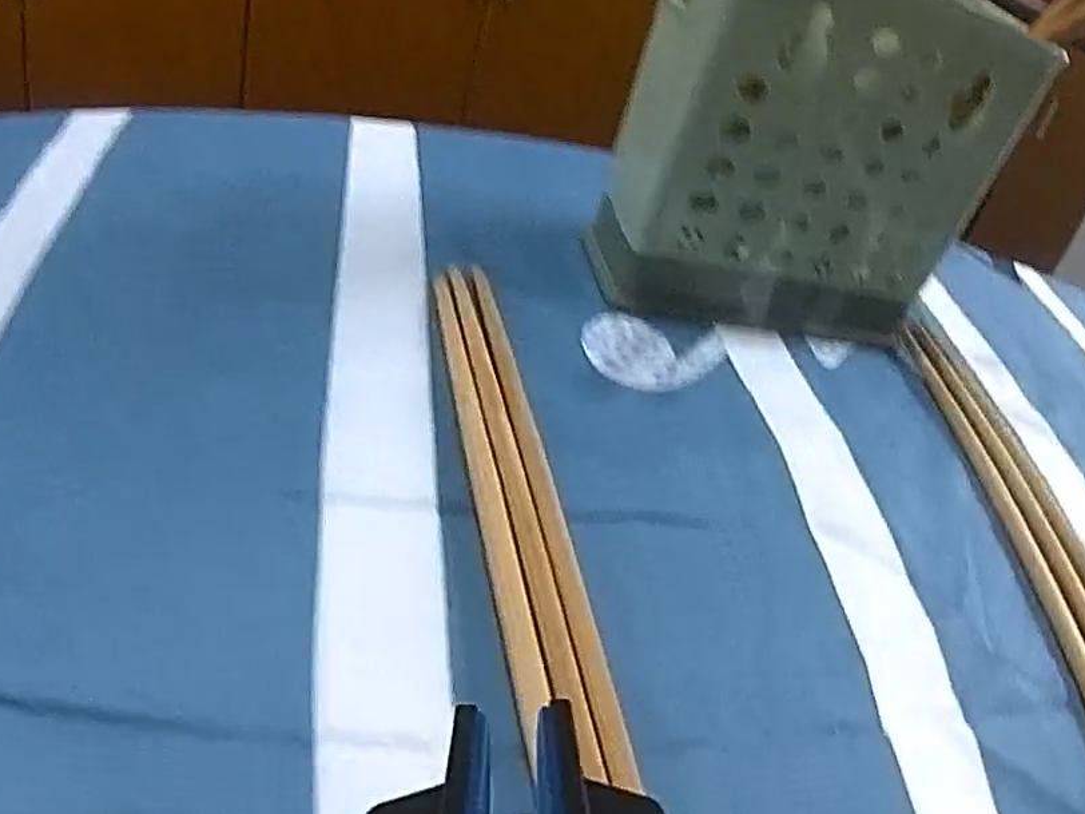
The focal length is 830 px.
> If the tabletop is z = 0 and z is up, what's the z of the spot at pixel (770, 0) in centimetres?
11.7
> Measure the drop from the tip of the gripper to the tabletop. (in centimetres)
2.8
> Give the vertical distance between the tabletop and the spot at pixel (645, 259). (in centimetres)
2.0
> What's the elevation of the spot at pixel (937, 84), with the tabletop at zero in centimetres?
11.1
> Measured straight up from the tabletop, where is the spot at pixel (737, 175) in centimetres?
5.7
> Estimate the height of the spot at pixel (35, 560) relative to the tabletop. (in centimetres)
0.0
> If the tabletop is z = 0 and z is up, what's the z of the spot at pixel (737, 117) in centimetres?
7.7
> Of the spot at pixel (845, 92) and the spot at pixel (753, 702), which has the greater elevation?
spot at pixel (845, 92)
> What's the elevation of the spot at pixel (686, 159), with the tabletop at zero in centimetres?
5.9
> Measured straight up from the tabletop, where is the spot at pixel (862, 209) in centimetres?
5.6
